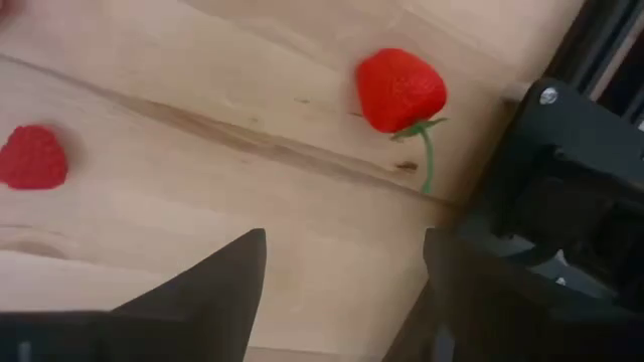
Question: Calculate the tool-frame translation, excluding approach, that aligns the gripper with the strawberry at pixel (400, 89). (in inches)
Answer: Right by 1.1 in; up by 1.7 in.

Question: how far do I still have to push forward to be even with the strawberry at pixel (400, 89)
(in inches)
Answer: Approx. 2.4 in.

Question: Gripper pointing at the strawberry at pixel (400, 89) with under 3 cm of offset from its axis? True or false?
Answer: False.

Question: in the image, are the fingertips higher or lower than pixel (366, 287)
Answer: Higher.

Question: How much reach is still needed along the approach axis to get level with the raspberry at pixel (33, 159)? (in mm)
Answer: Approx. 37 mm.

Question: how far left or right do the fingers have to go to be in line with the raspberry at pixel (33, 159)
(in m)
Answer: Left by 0.133 m.

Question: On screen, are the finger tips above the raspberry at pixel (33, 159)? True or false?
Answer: False.

